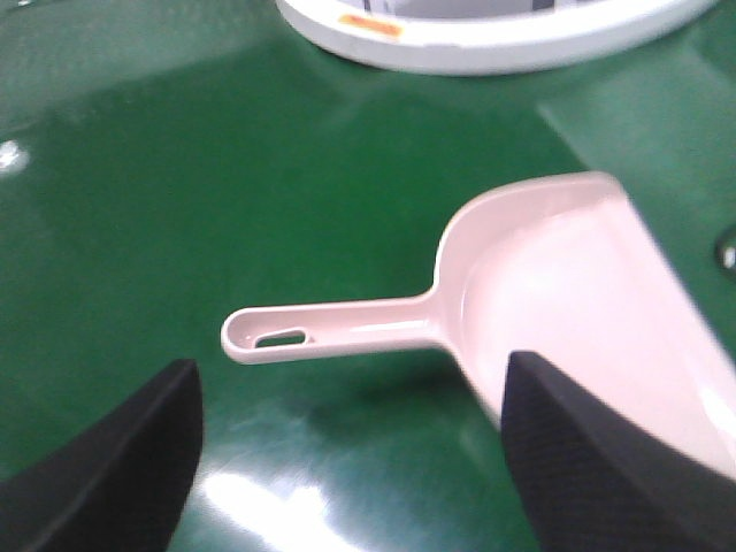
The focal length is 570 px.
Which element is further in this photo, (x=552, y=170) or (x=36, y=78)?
(x=36, y=78)

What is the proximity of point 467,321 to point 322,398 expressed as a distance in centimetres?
11.0

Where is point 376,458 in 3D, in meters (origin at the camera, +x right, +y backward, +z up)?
(0.015, -0.347, -0.127)

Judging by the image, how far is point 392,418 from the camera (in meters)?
0.36

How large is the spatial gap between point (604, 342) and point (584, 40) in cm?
30.8

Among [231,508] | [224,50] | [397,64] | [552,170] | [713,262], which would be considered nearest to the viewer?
[231,508]

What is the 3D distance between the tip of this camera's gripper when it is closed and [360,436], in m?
0.25

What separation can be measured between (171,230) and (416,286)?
225 mm

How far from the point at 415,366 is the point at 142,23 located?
62.2 centimetres

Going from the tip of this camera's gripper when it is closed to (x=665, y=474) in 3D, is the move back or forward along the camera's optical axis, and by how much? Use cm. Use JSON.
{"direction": "back", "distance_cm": 4.6}

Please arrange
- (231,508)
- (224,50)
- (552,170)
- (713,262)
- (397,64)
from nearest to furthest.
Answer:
(231,508)
(713,262)
(552,170)
(397,64)
(224,50)

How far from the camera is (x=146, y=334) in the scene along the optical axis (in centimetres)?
43.4

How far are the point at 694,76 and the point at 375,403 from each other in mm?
409

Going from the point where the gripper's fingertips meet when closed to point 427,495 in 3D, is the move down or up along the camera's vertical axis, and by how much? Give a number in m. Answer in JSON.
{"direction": "down", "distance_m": 0.112}

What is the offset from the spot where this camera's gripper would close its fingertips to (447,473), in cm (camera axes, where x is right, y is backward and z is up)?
(5.6, -21.4, -10.1)

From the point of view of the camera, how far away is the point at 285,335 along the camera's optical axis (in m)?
0.32

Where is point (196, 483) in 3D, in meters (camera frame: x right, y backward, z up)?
(-0.097, -0.357, -0.146)

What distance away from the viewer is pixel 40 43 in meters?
0.77

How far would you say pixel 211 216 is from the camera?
503 mm

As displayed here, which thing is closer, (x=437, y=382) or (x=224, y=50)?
(x=437, y=382)

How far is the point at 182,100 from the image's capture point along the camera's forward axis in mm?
623

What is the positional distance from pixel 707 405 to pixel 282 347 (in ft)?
0.81

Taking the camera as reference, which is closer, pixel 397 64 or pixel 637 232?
pixel 637 232

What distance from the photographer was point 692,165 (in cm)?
44.7

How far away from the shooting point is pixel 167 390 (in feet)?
0.32

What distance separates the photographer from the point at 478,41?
537 millimetres

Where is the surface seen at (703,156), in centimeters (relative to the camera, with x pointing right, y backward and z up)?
(27.6, -45.1, 7.3)
